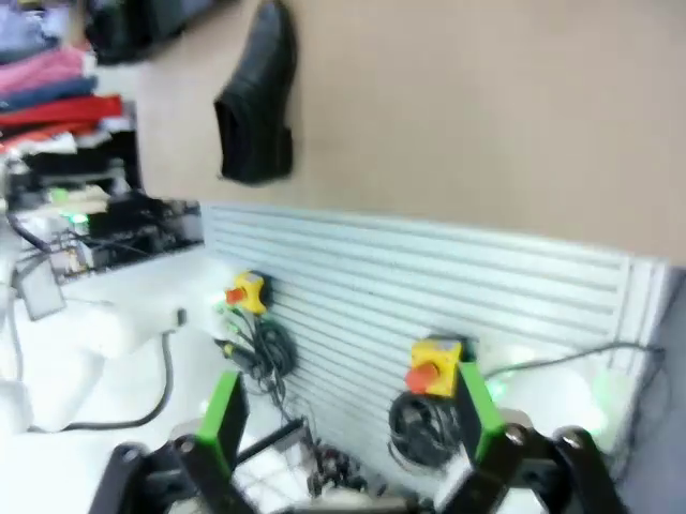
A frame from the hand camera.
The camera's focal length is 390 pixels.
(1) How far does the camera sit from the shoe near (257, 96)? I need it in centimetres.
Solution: 45.1
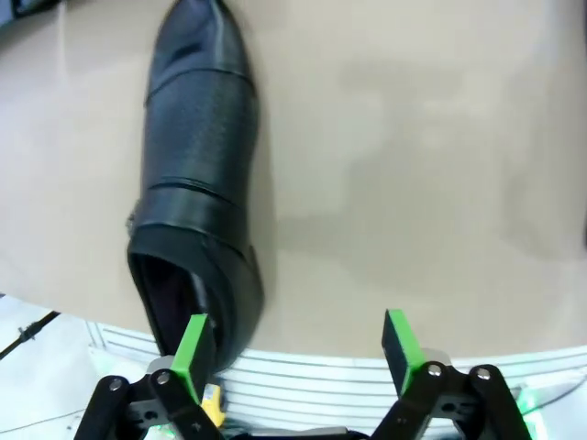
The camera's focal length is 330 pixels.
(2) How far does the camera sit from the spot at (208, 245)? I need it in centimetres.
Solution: 17.8
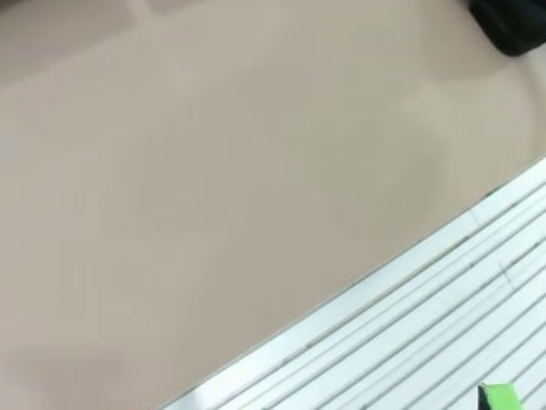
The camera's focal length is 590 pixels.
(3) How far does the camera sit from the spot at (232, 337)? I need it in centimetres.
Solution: 44.6
